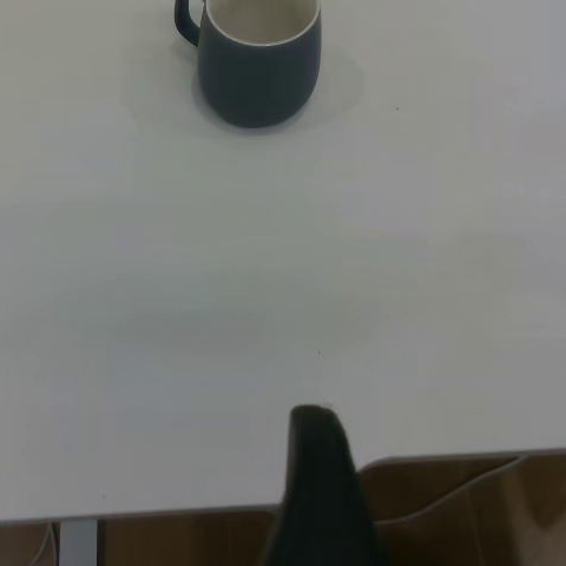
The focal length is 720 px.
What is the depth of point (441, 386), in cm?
48.3
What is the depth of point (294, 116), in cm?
57.1
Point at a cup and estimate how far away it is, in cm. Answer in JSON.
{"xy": [260, 46], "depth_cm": 48.7}
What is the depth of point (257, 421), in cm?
47.7
